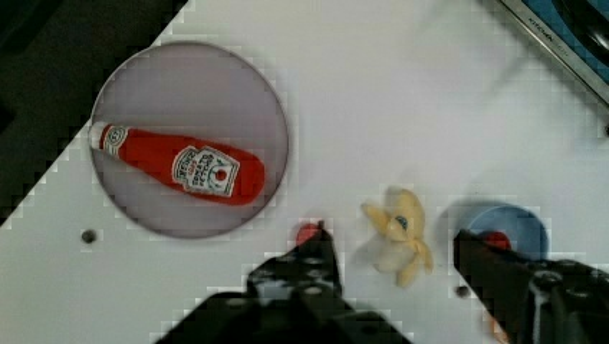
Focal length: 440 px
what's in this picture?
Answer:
a white tabletop seen from above, with a red ketchup bottle on a round greyish plate, a small pale yellow soft-looking thing, a blue bowl with something red in it, and dark gripper fingers at the bottom.
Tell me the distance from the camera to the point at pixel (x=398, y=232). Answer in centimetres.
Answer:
I'd estimate 56.9 centimeters.
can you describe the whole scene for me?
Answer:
it's a white table viewed from above, with a round greyish plate on the left holding a red ketchup bottle. over to the right there's a pale yellow soft-looking object and a blue bowl with something red inside, plus a small red thing near the gripper. blurry dark gripper fingers poke in from the bottom, and part of a blue and black object with a silvery edge shows in the top right corner.
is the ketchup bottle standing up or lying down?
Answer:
it's lying on its side.
